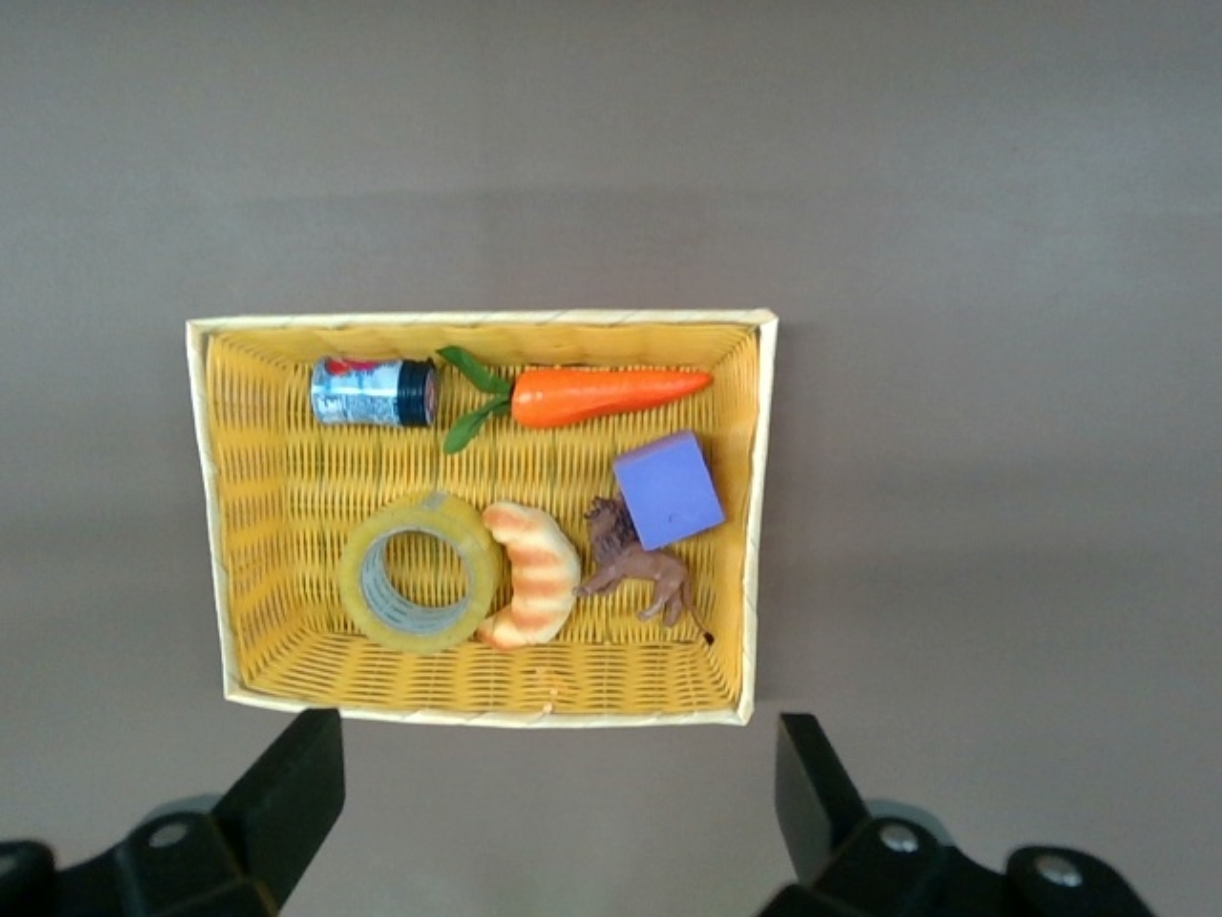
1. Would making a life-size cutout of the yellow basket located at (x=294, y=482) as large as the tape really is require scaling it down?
yes
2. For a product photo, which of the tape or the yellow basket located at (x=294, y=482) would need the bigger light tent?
the yellow basket
